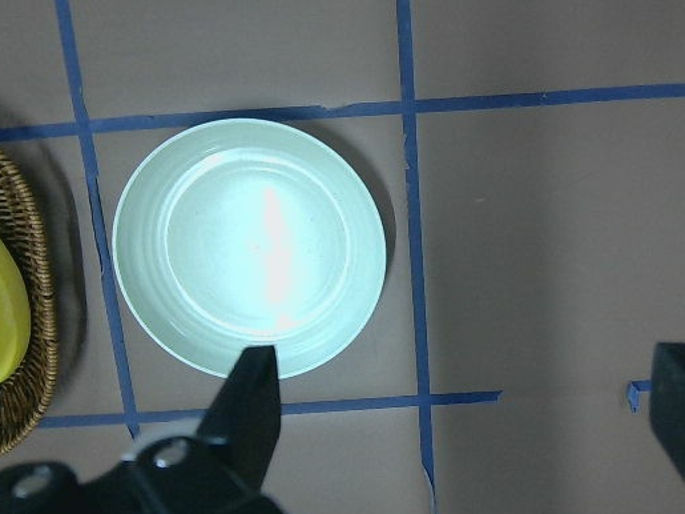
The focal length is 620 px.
I need to move sideways to line up with the plate located at 250,236, and the move is 145 mm left.
The remaining forward travel before the fingers are even with the plate located at 250,236 is 303 mm.
